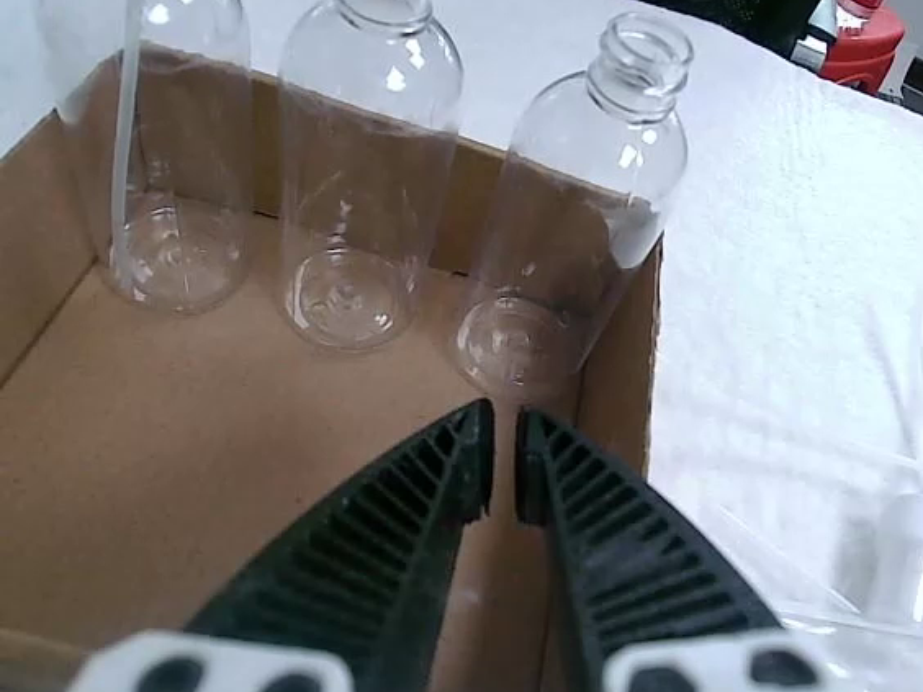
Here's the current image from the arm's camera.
Question: Could you tell me the width of the corner bottle?
Answer: Approx. 0.044 m.

